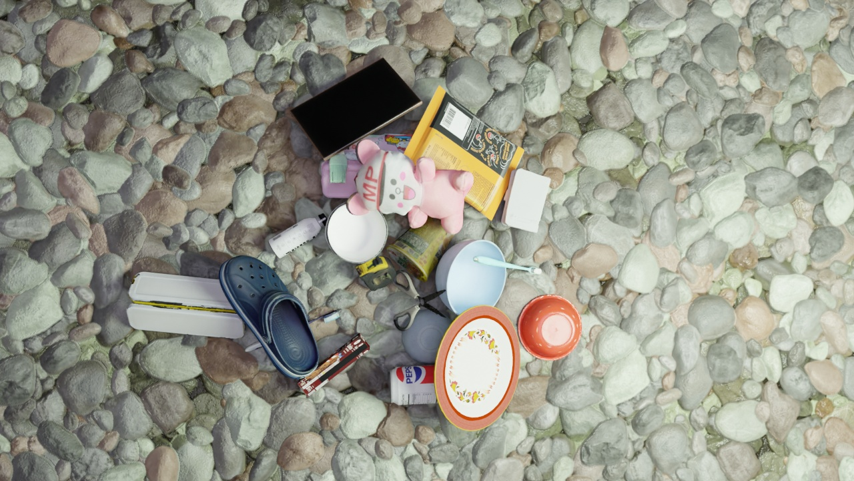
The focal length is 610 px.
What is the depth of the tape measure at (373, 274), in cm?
114.9
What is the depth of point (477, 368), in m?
1.123
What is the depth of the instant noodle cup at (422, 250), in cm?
114.9
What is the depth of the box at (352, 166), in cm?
116.8
